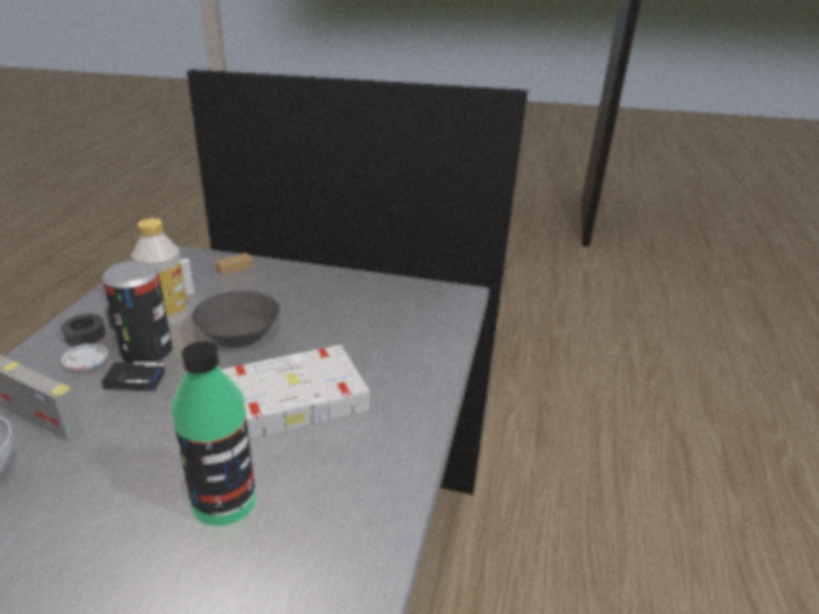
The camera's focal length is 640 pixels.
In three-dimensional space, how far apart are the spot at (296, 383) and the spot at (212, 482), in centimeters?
roughly 19.4 centimeters

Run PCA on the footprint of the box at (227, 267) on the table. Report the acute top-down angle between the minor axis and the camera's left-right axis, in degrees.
roughly 51 deg

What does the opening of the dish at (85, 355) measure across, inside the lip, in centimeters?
roughly 5.1 centimeters

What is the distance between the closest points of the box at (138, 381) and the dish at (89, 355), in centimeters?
roughly 2.0 centimeters

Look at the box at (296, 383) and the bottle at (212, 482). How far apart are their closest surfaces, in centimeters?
roughly 4.6 centimeters

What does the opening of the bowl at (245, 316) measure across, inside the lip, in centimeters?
roughly 11.7 centimeters

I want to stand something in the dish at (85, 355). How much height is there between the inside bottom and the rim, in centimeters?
roughly 0.7 centimeters

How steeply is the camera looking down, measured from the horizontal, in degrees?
roughly 31 deg

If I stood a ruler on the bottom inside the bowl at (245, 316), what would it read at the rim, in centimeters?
roughly 2.9 centimeters

